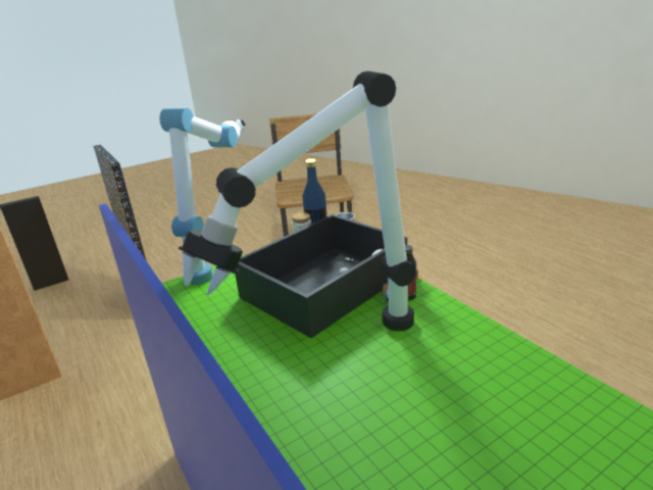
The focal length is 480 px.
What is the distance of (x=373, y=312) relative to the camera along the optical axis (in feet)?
4.158

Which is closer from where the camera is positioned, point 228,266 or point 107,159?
point 228,266

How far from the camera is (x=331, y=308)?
3.983ft

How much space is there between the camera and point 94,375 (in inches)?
86.50

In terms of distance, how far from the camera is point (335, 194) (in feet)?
9.017

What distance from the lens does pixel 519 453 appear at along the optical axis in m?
0.851

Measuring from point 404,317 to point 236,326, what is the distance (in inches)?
17.18

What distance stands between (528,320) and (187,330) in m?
1.976

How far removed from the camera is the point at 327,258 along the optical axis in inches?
61.03

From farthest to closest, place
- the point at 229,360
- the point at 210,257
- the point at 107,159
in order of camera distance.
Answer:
the point at 107,159 → the point at 229,360 → the point at 210,257

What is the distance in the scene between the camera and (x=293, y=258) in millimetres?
1486

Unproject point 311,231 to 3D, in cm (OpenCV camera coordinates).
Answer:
(-4.6, -4.3, 151.2)

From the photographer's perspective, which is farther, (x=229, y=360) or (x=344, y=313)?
(x=344, y=313)

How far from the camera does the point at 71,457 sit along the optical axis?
178.6 centimetres

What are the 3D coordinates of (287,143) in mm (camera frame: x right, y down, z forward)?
(-74, -192, 908)

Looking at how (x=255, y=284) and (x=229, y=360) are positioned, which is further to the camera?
(x=255, y=284)

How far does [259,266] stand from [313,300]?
29.7cm

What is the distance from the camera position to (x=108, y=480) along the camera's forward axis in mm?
1687

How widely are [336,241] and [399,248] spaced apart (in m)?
0.517

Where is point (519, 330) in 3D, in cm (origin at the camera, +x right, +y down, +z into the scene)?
(90.8, 40.0, 226.0)

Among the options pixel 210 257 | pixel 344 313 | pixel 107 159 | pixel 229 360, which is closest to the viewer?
pixel 210 257

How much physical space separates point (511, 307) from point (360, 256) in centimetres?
124.0

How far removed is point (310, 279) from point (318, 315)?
0.267 m
